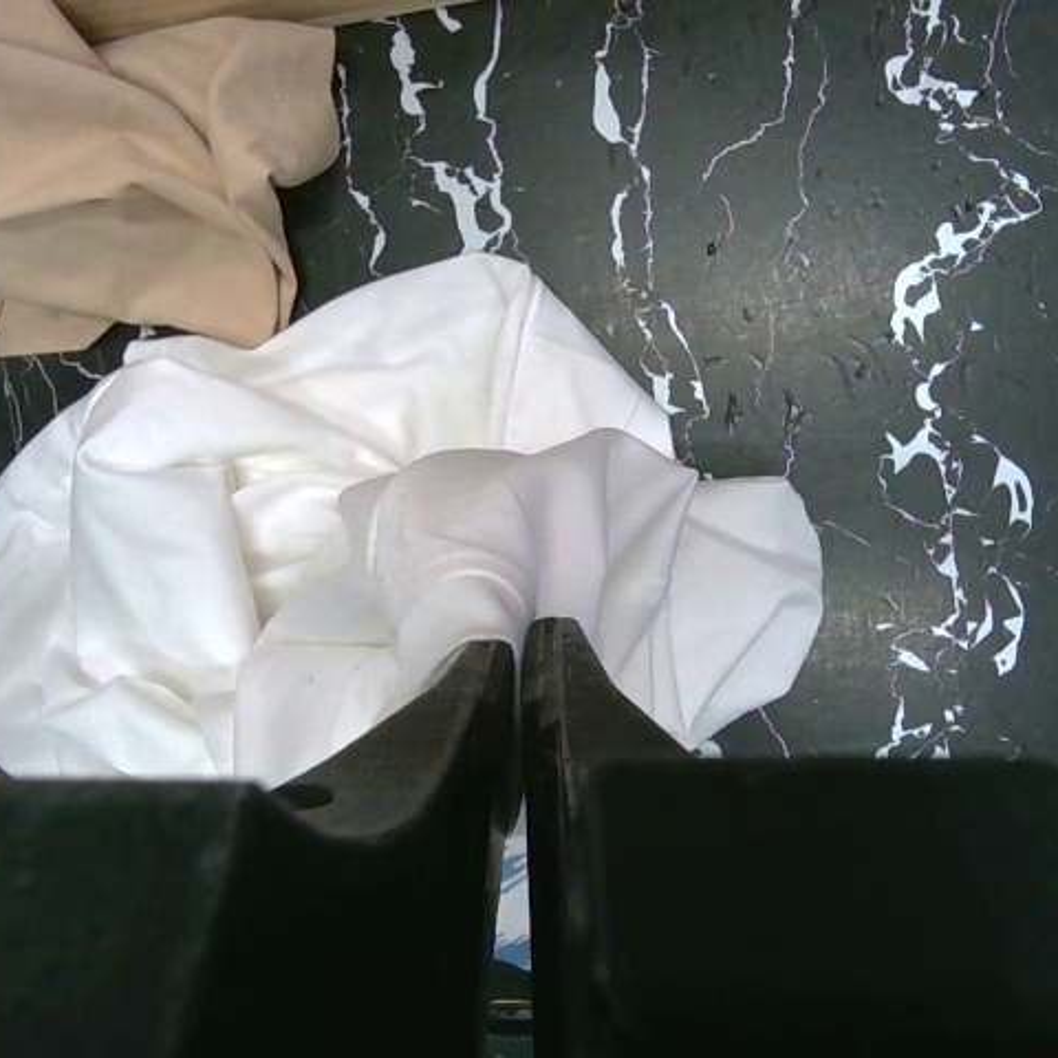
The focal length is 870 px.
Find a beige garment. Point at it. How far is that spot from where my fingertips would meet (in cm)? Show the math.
Where the fingertips would meet: at (525, 635), depth ≈ 14.9 cm
Beige garment: at (65, 188), depth ≈ 27.1 cm
Ahead = object depth − fingertip depth = 27.1 − 14.9 = 12.2 cm
Right of the fingertips ≈ -15.2 cm
Down from the fingertips ≈ -12.7 cm
Distance = √(ahead² + right² + down²) = √(12.2² + (-15.2)² + (-12.7)²) = 23.3 cm
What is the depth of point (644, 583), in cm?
23.4
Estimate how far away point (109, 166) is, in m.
0.270
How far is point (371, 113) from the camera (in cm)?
30.8
